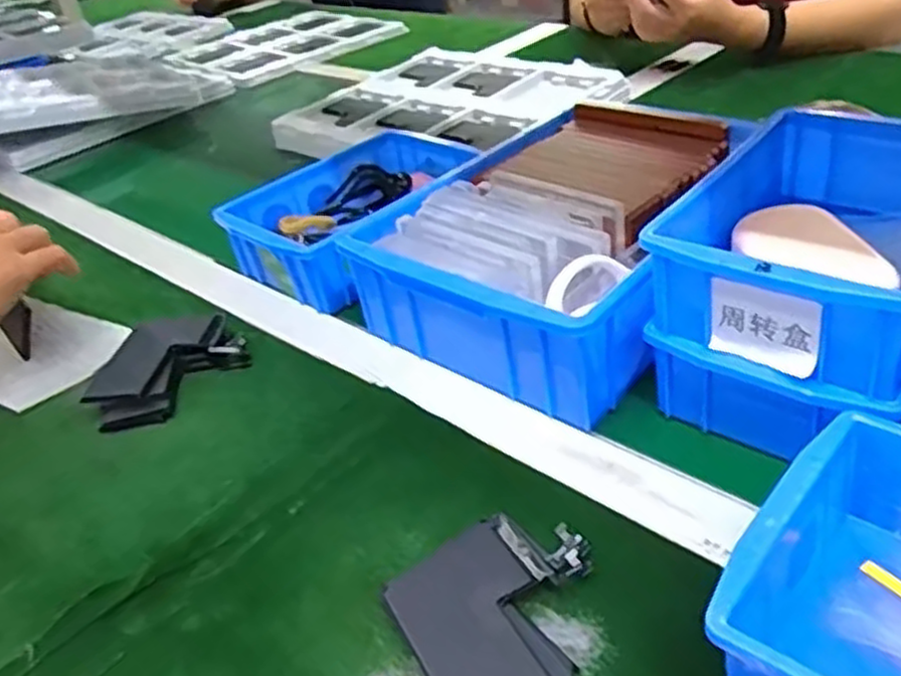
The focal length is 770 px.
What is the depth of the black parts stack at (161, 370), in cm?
53.4
